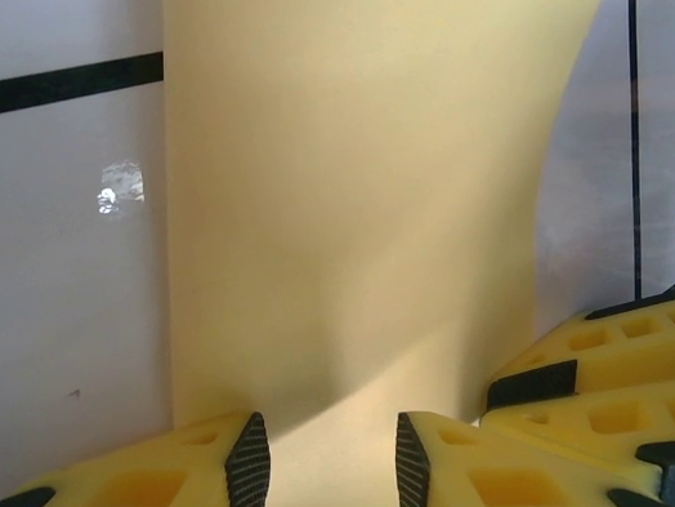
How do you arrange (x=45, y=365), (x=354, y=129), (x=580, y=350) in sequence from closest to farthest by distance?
1. (x=45, y=365)
2. (x=354, y=129)
3. (x=580, y=350)

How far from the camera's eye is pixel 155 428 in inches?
3.26

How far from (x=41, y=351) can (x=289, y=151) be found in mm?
48

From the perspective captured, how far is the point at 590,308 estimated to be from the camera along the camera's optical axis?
5.93 inches

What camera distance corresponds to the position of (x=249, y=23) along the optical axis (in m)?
0.077

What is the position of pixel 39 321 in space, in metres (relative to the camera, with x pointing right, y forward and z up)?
(-0.042, 0.070, -0.010)

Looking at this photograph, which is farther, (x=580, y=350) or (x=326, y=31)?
(x=580, y=350)

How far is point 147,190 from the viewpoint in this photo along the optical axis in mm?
76

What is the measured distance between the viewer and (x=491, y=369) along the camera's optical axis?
0.129m

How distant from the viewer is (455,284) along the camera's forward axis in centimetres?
11.5

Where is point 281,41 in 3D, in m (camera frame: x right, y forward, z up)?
(-0.009, 0.080, 0.034)

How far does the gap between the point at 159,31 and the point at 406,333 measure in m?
0.074

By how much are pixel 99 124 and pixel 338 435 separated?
7.3 centimetres

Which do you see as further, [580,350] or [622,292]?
[622,292]

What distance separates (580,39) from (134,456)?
13.3cm

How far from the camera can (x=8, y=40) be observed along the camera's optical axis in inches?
2.47

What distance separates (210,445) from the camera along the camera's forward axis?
2.98 inches
